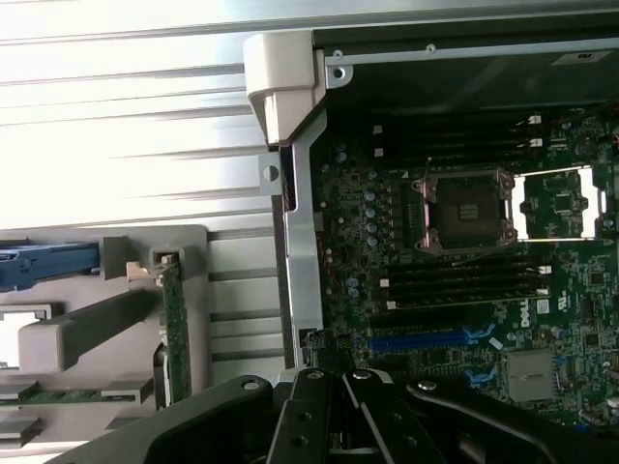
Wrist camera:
nearer to lens (pixel (x=132, y=449) / pixel (x=257, y=220)) - pixel (x=132, y=449)
further back: pixel (x=440, y=173) or pixel (x=455, y=394) - pixel (x=440, y=173)
nearer to lens (pixel (x=350, y=79) / pixel (x=594, y=277)) - pixel (x=350, y=79)
distance from camera to pixel (x=149, y=243) - 0.366 m
